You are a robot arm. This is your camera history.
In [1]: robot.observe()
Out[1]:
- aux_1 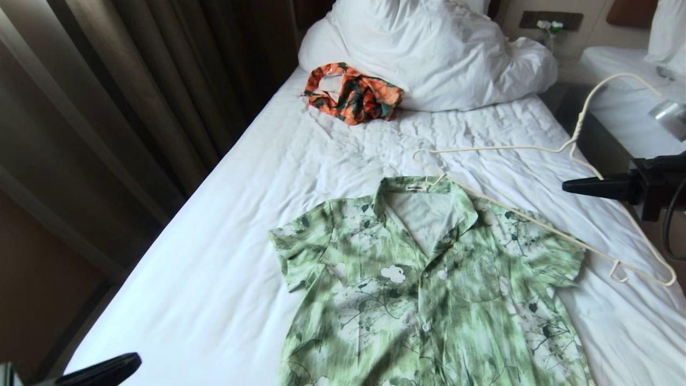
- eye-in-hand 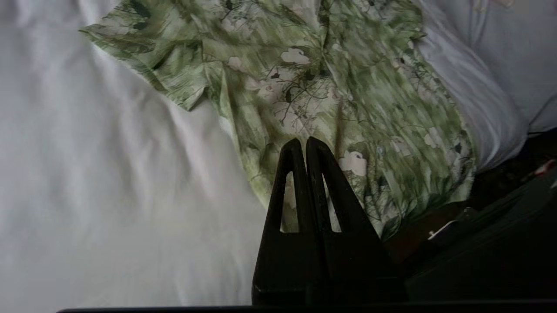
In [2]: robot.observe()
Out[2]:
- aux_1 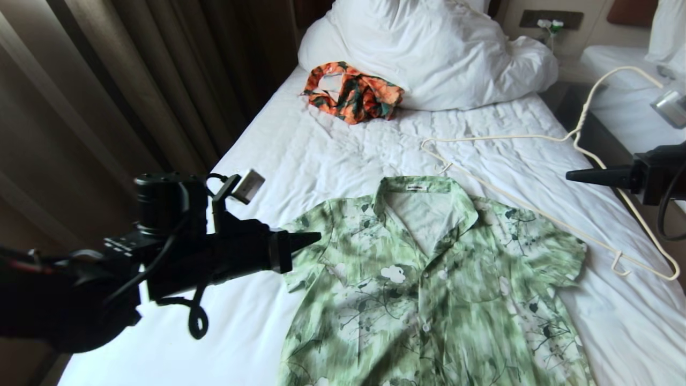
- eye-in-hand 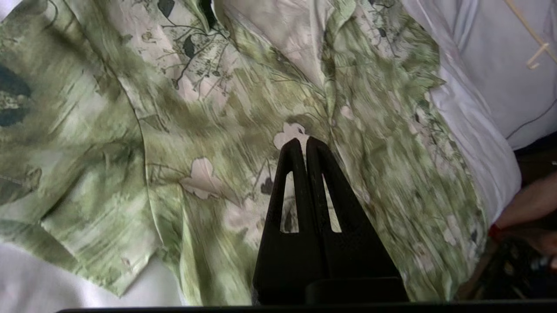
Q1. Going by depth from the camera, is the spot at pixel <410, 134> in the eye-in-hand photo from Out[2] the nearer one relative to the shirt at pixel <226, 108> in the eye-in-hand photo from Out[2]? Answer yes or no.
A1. No.

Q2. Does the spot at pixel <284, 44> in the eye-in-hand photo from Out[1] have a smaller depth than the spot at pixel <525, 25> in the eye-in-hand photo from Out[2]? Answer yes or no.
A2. Yes.

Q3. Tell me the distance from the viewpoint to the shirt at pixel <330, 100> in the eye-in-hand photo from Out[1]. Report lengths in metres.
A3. 0.467

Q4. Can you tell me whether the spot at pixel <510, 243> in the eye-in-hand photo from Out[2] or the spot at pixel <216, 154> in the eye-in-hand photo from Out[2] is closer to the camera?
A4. spot at pixel <216, 154> in the eye-in-hand photo from Out[2]

